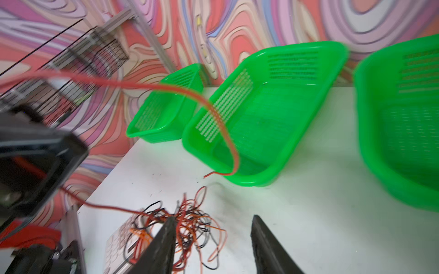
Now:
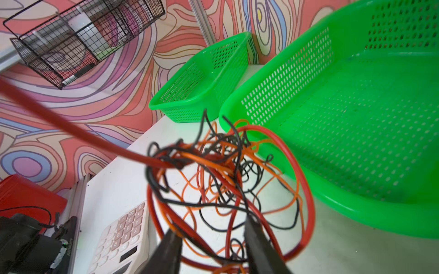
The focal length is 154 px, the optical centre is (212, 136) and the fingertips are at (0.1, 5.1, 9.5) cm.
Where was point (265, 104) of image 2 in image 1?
[212, 125]
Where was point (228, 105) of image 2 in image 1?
[187, 131]
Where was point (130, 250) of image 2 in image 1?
[134, 243]
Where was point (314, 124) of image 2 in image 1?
[243, 133]
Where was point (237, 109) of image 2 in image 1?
[193, 132]
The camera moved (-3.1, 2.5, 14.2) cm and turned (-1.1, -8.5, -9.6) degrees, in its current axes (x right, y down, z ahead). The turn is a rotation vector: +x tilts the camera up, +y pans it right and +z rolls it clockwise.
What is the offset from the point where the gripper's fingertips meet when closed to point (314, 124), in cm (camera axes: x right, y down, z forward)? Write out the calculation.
Same point in image 1: (243, 133)
Lens distortion: small
With the camera's turn undone = (243, 133) rotated by (1.1, 8.5, 9.6) degrees = (268, 137)
Disparity in x = 268 − 314 = -46 px
Pixels from centre = 268 − 212 = 56 px
Depth = (focal length × move right − pixels from centre × move ahead) ÷ disparity = (154 × (-3.1) − 56 × 14.2) ÷ (-46) = (-477.4 − 795.2) ÷ (-46) = -1272.6 ÷ (-46) = 27.7 cm
Right of the camera = (x − centre x) × depth ÷ focal length = (314 − 212) × 27.7 ÷ 154 = 18.3 cm
Down from the camera = (y − centre y) × depth ÷ focal length = (124 − 136) × 27.7 ÷ 154 = -2.2 cm
Offset = (right, down, depth) − fingertips = (18.3, -2.2, 27.7) − (0.1, 5.1, 9.5) = (18.2, -7.3, 18.2) cm
If I closed now, would that point be between the fingertips? no
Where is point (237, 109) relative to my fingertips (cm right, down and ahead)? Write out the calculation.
Same point in image 1: (193, 132)
Lens distortion: small
With the camera's turn undone = (193, 132) rotated by (1.1, 8.5, 9.6) degrees = (217, 128)
Disparity in x = 217 − 237 = -20 px
Pixels from centre = 217 − 212 = 5 px
Depth = (focal length × move right − pixels from centre × move ahead) ÷ disparity = (154 × (-3.1) − 5 × 14.2) ÷ (-20) = (-477.4 − 71) ÷ (-20) = -548.4 ÷ (-20) = 27.4 cm
Right of the camera ≈ 4.5 cm
Down from the camera ≈ -4.6 cm
Offset = (right, down, depth) − fingertips = (4.5, -4.6, 27.4) − (0.1, 5.1, 9.5) = (4.4, -9.7, 17.9) cm
If I closed now, would that point be between the fingertips? no
